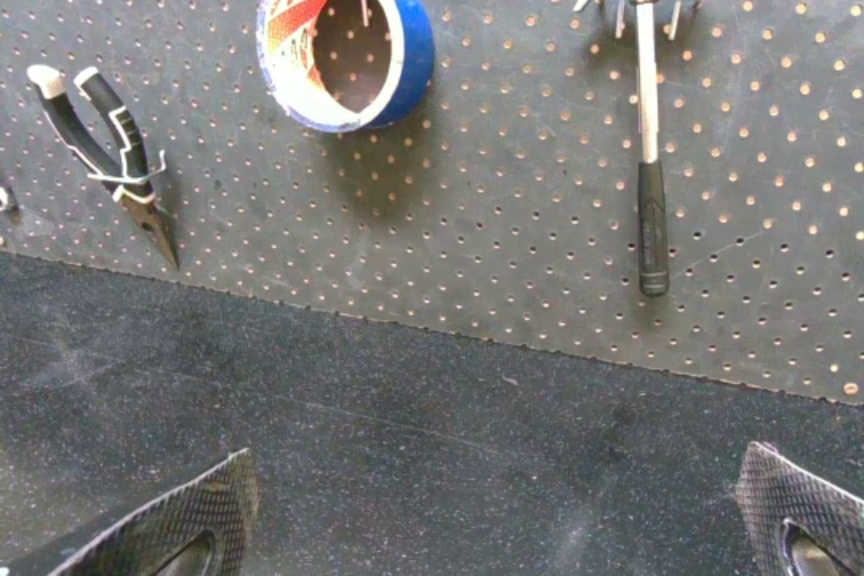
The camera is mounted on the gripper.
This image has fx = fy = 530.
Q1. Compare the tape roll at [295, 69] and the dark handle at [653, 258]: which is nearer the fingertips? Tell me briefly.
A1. The dark handle is nearer.

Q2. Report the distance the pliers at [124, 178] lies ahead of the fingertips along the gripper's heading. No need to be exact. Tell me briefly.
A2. About 30 centimeters.

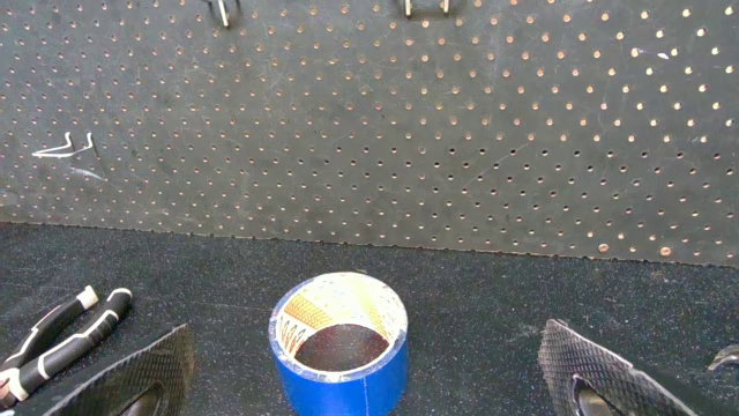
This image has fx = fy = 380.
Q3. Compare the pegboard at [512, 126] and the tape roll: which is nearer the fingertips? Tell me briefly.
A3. The tape roll is nearer.

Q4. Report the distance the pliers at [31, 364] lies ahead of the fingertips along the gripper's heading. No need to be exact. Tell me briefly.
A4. About 11 centimeters.

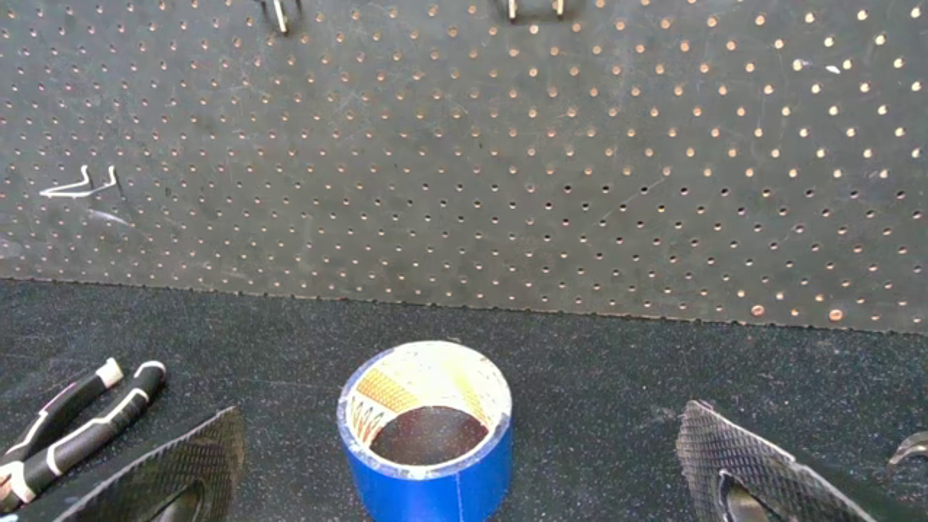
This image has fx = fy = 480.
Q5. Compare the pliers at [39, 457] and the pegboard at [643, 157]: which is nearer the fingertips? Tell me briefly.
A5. The pegboard is nearer.

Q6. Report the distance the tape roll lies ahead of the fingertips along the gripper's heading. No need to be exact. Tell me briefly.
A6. About 15 centimeters.

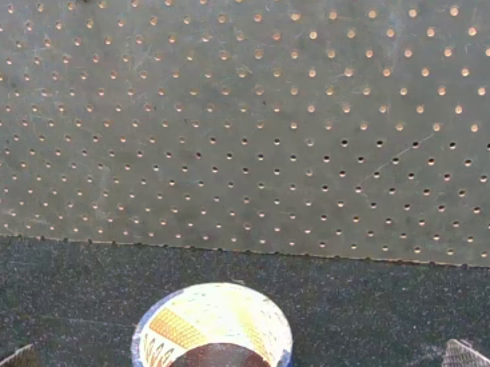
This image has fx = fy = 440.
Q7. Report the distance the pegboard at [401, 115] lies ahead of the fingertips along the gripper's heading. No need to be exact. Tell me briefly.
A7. About 24 centimeters.

